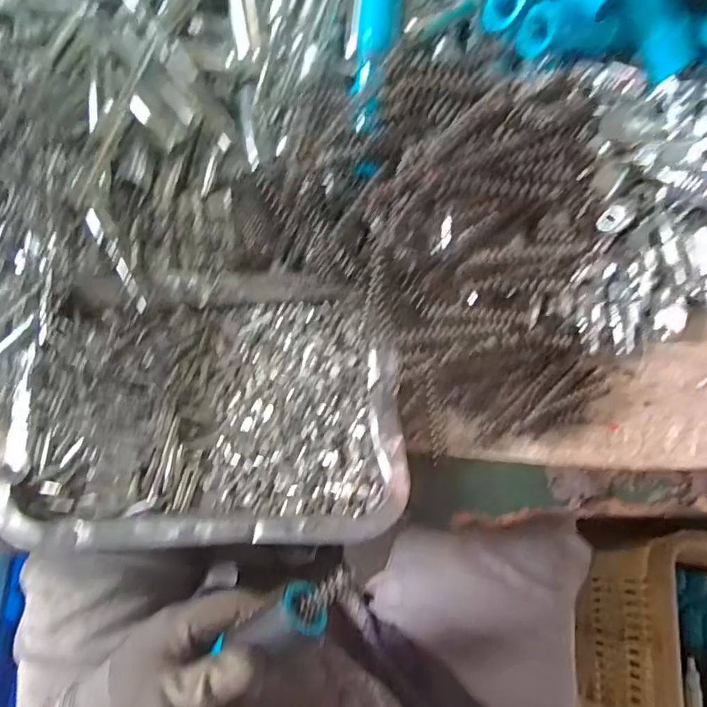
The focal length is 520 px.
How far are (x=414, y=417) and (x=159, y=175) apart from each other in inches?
10.54

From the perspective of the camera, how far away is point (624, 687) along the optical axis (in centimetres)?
68.0

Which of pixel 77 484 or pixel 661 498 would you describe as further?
pixel 661 498

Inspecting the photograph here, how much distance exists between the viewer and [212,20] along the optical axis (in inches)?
16.81

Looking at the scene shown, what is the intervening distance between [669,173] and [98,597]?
53.4 cm

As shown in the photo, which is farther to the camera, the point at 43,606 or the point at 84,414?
the point at 43,606

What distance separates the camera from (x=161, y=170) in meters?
0.41

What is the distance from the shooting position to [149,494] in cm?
31.6

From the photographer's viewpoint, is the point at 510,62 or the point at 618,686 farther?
the point at 618,686

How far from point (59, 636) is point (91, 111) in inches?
15.90

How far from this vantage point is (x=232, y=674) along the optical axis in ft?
0.84

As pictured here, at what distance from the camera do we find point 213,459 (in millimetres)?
337

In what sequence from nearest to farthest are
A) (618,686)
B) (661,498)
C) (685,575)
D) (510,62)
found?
1. (661,498)
2. (510,62)
3. (618,686)
4. (685,575)

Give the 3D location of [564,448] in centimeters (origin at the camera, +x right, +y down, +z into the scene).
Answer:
(14.1, 6.8, 37.4)

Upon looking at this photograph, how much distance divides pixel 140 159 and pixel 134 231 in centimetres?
5.4

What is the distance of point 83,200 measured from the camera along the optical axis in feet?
1.17

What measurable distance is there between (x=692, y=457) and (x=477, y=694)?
0.23 m

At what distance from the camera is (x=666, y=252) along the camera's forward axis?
0.41 metres

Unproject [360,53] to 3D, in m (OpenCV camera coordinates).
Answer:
(0.000, -0.210, 0.398)

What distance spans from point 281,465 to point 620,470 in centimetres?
23.0

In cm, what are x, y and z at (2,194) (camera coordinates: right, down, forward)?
(-24.7, -11.0, 34.9)

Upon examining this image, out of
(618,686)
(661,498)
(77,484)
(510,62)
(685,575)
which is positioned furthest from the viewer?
(685,575)

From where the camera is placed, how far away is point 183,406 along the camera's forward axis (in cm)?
34.5
